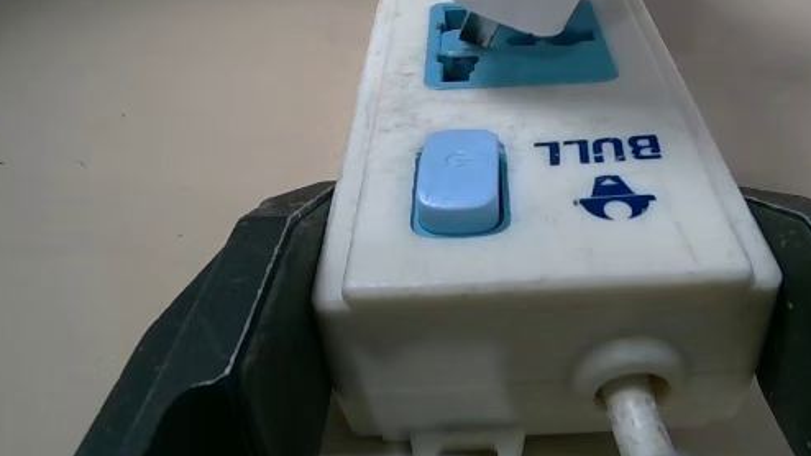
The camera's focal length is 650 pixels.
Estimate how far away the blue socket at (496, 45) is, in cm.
11.6
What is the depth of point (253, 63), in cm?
17.0
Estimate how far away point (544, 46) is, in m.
0.114
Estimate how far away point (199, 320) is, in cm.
6.2
